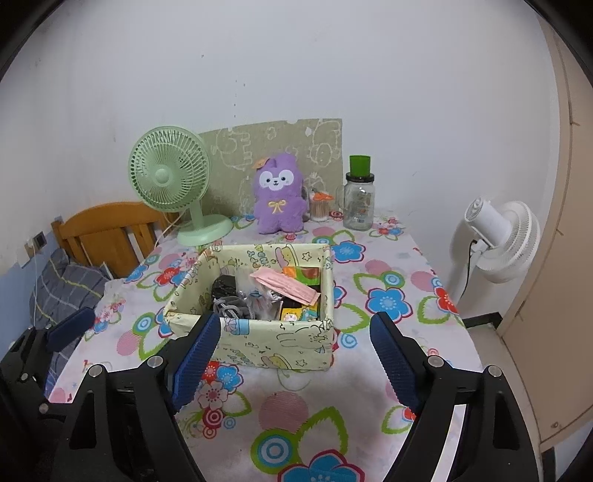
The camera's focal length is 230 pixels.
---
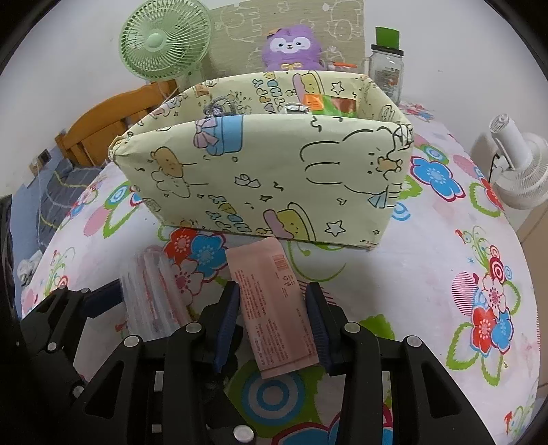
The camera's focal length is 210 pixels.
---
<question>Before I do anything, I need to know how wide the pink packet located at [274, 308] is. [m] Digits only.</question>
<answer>0.037</answer>
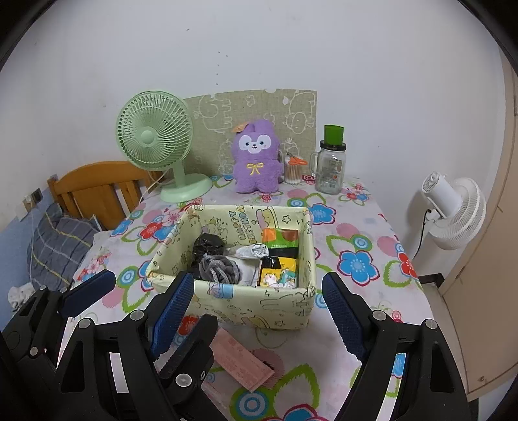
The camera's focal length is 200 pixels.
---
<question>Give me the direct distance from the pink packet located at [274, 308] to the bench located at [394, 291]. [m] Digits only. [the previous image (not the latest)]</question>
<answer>0.084</answer>
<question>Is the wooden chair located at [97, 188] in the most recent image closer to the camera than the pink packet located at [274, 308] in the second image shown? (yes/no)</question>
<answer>No.</answer>
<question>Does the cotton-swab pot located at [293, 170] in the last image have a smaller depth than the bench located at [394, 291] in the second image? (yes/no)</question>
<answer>No.</answer>
